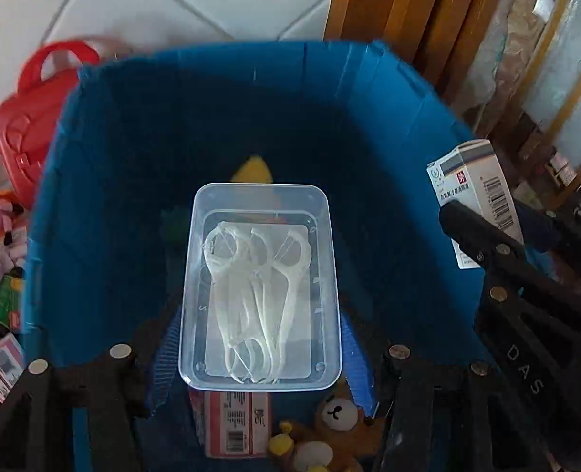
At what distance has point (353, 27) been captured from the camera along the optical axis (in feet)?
1.522

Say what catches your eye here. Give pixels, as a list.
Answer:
- clear floss-pick case (261, 283)

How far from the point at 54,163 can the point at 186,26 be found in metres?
0.438

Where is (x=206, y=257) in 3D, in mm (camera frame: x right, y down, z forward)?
(-33, 9, 114)

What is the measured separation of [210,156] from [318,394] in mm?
377

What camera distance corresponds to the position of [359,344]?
3.46 inches

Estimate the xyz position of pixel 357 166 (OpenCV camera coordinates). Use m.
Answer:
(0.104, -0.105, 0.437)

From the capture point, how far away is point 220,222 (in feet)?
0.394

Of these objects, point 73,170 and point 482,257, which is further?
point 73,170

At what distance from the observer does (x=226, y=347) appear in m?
0.104

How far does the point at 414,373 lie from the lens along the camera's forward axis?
0.072m

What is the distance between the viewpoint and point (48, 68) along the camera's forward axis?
1.084ft

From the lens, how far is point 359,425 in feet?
0.908

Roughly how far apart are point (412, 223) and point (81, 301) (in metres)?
0.355

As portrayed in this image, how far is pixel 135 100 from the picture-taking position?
0.297 meters

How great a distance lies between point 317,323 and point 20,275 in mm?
480

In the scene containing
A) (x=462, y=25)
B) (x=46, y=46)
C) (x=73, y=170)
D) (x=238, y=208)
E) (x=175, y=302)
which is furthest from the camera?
(x=462, y=25)

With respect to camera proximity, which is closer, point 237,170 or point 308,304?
point 308,304
